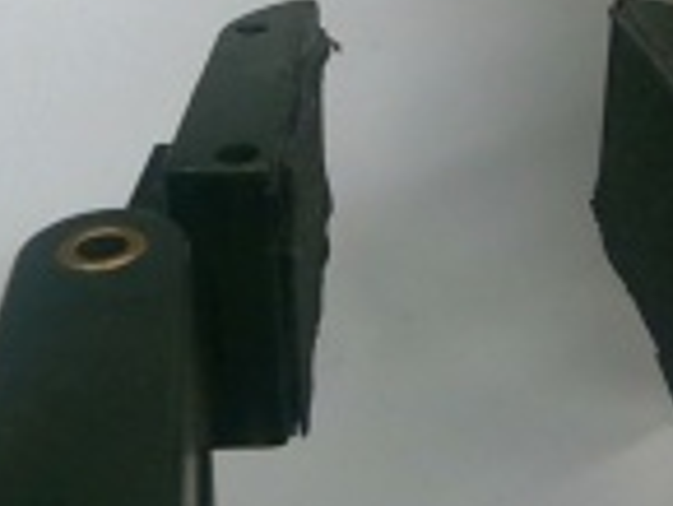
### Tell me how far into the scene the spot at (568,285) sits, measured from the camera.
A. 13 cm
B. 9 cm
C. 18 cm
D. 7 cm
C

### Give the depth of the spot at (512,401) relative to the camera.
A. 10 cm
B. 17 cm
B

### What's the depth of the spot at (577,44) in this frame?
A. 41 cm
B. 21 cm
B

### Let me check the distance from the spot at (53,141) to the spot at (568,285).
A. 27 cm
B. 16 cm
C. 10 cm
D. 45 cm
C

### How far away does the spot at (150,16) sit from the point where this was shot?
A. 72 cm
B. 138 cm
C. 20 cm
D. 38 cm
C

